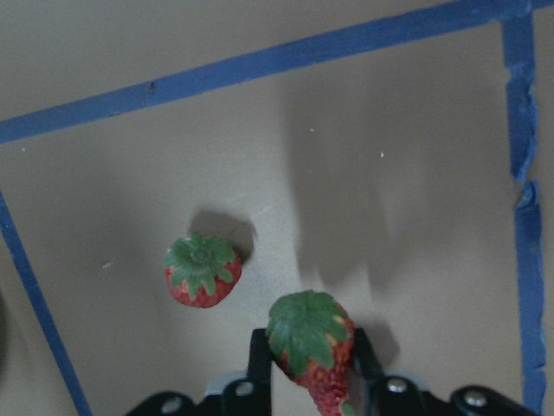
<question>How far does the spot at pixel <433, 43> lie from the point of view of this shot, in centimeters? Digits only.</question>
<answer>14.1</answer>
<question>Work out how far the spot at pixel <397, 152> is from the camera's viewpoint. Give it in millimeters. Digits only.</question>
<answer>155</answer>
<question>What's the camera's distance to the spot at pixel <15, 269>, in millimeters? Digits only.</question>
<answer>211</answer>
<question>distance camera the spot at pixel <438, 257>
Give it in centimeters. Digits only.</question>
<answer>16.4</answer>
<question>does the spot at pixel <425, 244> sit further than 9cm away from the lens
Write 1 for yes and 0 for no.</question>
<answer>1</answer>
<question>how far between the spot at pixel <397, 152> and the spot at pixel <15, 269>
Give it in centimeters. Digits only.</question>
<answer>20.0</answer>
